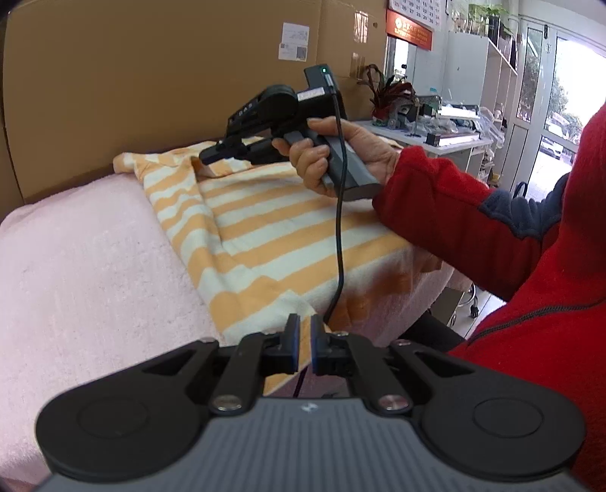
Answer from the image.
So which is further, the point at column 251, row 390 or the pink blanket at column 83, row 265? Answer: It's the pink blanket at column 83, row 265.
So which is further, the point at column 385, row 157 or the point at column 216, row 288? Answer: It's the point at column 385, row 157.
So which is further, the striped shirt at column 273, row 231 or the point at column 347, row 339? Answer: It's the striped shirt at column 273, row 231.
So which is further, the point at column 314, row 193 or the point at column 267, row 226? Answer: It's the point at column 314, row 193.
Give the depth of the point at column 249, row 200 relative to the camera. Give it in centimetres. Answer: I'd say 32.3 centimeters.
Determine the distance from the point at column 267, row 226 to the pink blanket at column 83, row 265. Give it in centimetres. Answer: Roughly 19.8 centimeters.
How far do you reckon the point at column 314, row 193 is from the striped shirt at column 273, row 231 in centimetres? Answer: About 9.7 centimeters.
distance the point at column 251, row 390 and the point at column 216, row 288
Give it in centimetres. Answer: About 13.2 centimeters, straight-line.
